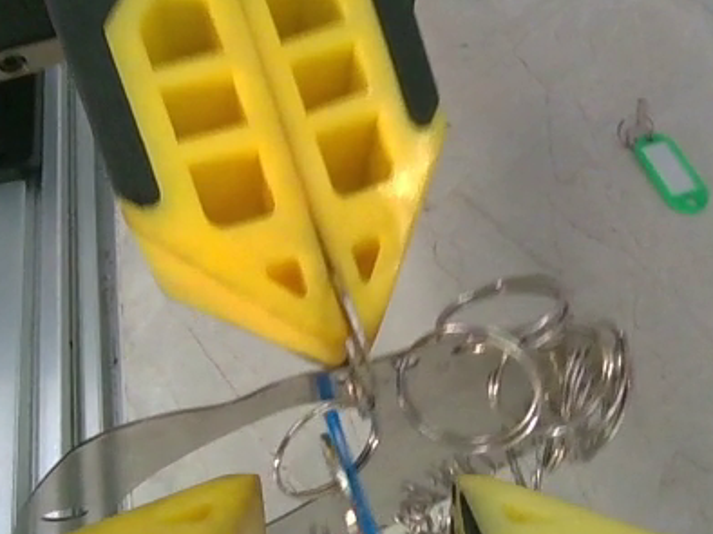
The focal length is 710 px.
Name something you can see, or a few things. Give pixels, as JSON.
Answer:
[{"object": "keyring", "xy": [475, 384]}]

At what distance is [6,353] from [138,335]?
6.0 cm

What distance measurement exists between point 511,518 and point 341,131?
57 mm

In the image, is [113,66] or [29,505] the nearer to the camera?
[113,66]

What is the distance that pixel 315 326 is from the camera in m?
0.104

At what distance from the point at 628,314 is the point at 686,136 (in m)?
0.111

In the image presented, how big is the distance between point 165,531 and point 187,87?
57mm

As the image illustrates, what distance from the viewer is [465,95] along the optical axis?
381mm

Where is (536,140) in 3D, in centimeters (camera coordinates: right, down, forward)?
(9.2, -6.5, 36.4)

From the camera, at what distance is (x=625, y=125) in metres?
0.367

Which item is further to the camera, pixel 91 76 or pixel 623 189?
pixel 623 189

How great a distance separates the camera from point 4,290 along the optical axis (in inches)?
13.04

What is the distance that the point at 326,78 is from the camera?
0.107 m

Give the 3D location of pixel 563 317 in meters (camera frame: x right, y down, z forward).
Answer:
(0.089, 0.022, 0.308)

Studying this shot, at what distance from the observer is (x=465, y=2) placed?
41.8 cm

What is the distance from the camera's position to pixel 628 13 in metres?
0.409

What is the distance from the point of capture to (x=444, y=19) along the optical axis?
41.2cm

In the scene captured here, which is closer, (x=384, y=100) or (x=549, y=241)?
(x=384, y=100)
